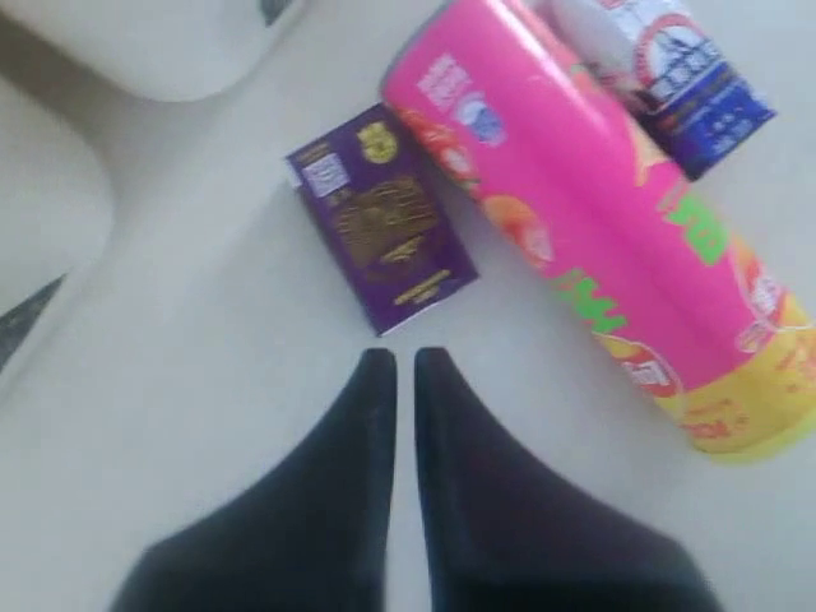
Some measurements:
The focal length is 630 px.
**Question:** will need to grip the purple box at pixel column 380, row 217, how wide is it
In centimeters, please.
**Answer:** 4.9 cm

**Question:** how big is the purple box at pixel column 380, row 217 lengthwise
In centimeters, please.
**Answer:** 8.3 cm

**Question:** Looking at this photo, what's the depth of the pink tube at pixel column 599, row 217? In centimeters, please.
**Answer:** 23.3 cm

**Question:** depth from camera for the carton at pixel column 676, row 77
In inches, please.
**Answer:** 9.9 in

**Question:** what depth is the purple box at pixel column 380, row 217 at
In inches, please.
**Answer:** 10.3 in

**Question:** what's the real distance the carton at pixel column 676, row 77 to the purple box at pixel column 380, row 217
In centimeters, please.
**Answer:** 13.0 cm

